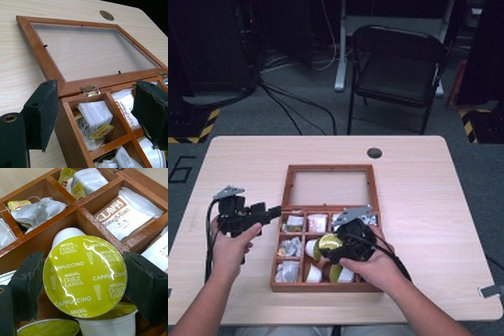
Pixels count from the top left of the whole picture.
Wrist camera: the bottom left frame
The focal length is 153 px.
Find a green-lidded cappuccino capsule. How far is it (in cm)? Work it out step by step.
Pixel: (84, 276)
Edges: (46, 261), (124, 291)
Size in pixels = √((124 − 46)² + (291 − 261)²) = 84 px
Physical size ≈ 4.9 cm
Depth = focal length × physical size ÷ size in pixels = 153 × 4.9 ÷ 84 = 8.9 cm
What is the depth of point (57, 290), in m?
0.088
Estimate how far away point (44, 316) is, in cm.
15.0
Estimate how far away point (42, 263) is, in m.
0.094
